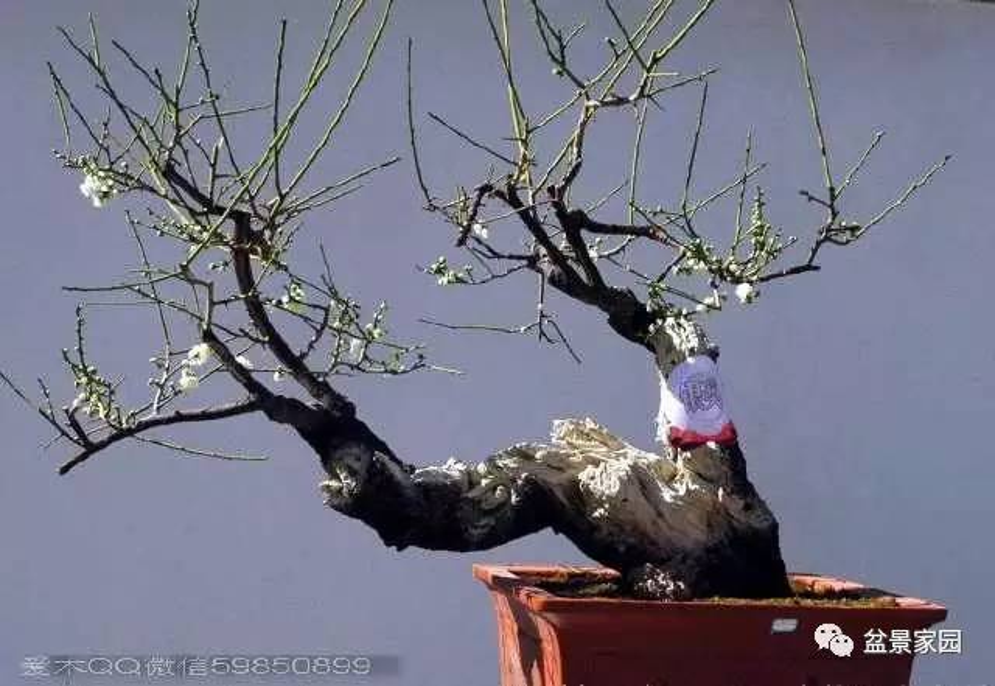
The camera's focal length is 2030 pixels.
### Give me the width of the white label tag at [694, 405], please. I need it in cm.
Maybe 5.4 centimetres.

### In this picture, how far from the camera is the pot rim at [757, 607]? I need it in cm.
Approximately 160.3 centimetres.

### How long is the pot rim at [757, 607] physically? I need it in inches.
Looks like 15.4 inches.

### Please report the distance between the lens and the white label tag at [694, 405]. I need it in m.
I'd estimate 1.730 metres.

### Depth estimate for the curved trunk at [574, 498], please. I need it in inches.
69.6 inches from the camera.

